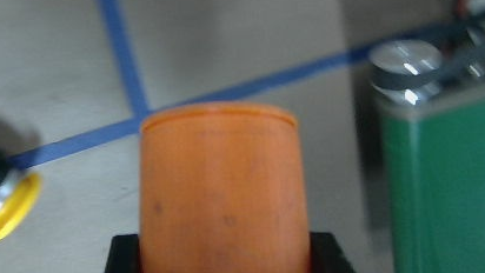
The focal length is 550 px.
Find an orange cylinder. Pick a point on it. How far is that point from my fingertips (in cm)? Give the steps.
Where the fingertips would meet: at (221, 264), depth ≈ 16.0 cm
Orange cylinder: at (224, 237), depth ≈ 12.8 cm
Ahead = object depth - fingertip depth = 12.8 - 16.0 = -3.2 cm
Right of the fingertips ≈ -0.2 cm
Down from the fingertips ≈ -1.8 cm
Total distance = √(ahead² + right² + down²) = √((-3.2)² + (-0.2)² + (-1.8)²) = 3.7 cm
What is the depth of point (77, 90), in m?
0.283
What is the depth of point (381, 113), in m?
0.253
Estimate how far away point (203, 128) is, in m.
0.137
